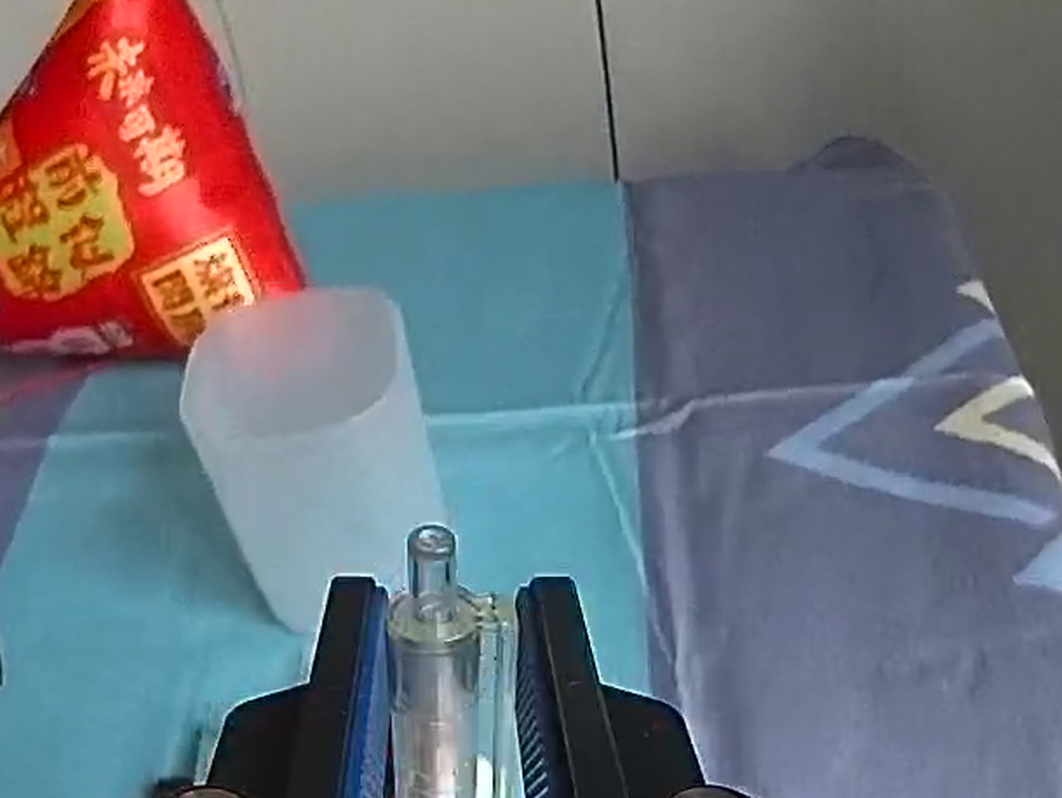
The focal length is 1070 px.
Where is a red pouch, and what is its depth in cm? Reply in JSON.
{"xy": [114, 215], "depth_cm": 42.4}
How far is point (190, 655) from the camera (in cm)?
35.3
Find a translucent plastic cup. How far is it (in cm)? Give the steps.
Location: (298, 403)
Endpoints: (219, 496), (420, 405)
Size in the image = √((420 − 219)² + (496 − 405)²) = 221 px
True size ≈ 6.6 cm
Distance from the camera = focal length × true size / size in the image = 1070 × 6.6 / 221 = 32.0 cm
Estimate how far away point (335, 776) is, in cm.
8.5
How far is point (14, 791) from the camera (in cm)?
31.3
